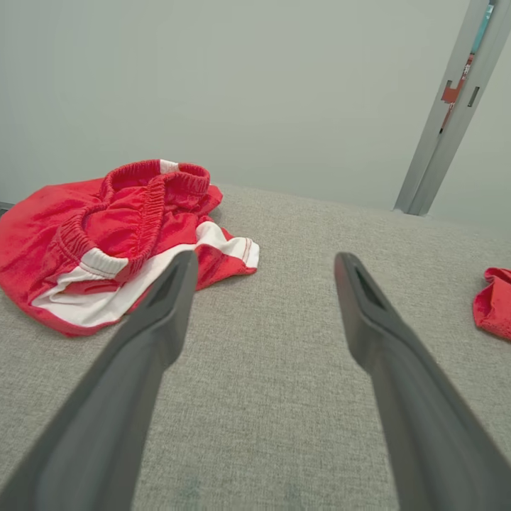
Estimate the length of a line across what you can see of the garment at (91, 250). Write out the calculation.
Physical span ≈ 17.9 cm
Edges: (0, 285), (218, 204)
Span in pixels = √((218 − 0)² + (285 − 204)²) = 233 px
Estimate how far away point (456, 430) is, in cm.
5.6
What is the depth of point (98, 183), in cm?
30.1
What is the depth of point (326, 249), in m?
0.325
